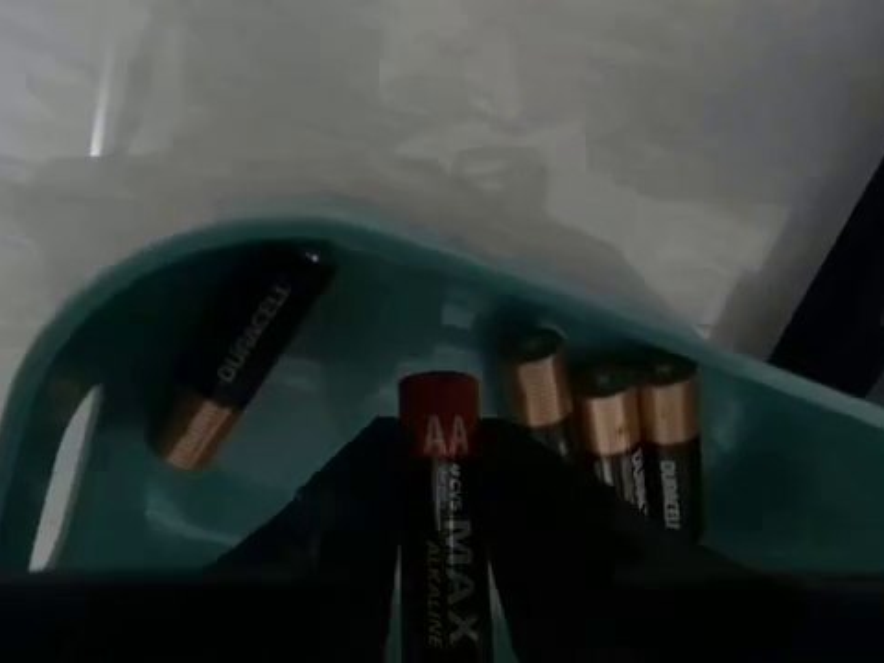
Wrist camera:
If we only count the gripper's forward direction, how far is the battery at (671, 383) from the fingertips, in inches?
0.7 in.

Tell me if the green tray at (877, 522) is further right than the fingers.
Yes.

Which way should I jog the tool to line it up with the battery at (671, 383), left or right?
Right.

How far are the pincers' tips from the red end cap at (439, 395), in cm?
1.8 cm.

